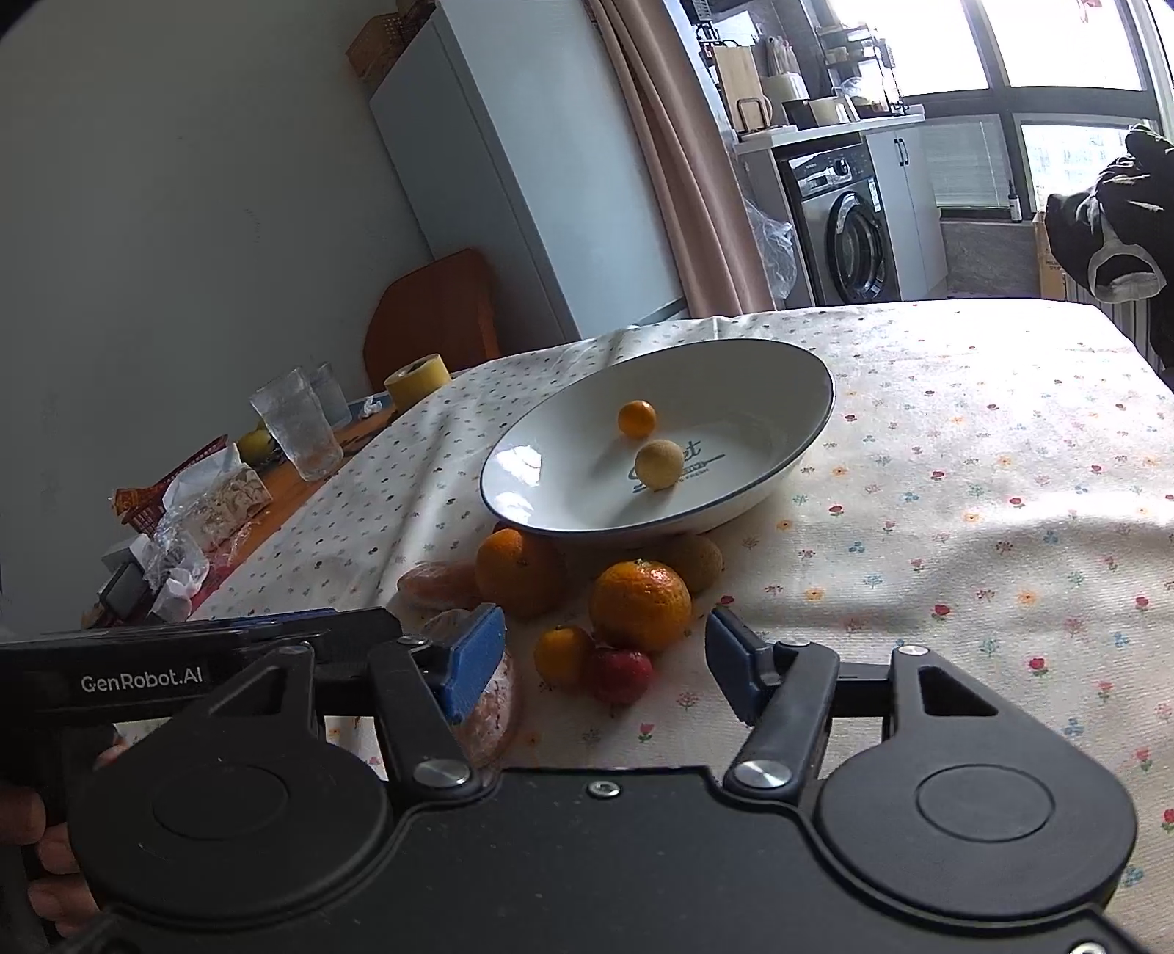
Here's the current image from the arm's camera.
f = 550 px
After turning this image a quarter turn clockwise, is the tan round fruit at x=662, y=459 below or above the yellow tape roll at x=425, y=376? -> below
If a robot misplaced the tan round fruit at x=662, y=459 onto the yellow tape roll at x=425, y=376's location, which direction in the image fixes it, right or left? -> right
